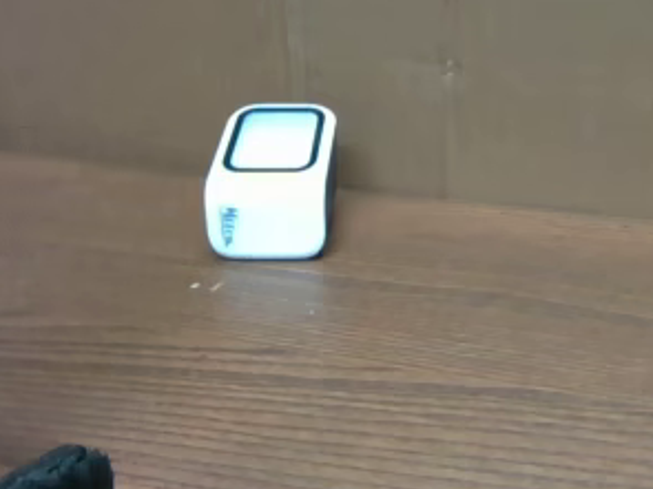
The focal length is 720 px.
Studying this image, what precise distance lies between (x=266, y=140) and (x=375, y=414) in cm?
26.6

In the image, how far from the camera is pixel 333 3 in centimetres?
61.6

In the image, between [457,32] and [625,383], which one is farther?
[457,32]

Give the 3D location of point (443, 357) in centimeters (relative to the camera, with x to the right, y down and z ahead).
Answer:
(7.2, 6.9, 43.5)

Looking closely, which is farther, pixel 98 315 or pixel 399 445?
pixel 98 315

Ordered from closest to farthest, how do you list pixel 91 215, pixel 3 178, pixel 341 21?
pixel 341 21 < pixel 91 215 < pixel 3 178

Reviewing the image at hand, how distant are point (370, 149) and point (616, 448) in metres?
0.38

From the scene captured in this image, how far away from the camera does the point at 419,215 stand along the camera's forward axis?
2.043ft

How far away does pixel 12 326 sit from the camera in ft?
1.68

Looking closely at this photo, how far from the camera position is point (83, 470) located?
0.317 ft

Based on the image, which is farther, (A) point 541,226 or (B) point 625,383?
(A) point 541,226

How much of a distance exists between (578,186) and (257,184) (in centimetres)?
27.0

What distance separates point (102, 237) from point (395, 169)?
253 millimetres

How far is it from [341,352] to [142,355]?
12.2 centimetres

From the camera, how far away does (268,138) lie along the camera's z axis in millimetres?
581

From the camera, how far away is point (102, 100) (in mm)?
770

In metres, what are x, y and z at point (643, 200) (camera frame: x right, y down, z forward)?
(0.269, -0.037, 0.574)

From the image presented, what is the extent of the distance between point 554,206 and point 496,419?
285 mm

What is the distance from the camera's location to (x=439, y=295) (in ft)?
1.64

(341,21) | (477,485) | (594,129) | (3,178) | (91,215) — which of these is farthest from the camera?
(3,178)

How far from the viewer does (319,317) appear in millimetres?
490

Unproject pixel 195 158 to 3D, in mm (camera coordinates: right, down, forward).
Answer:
(-126, -87, 752)

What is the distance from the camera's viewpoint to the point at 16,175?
0.77 metres
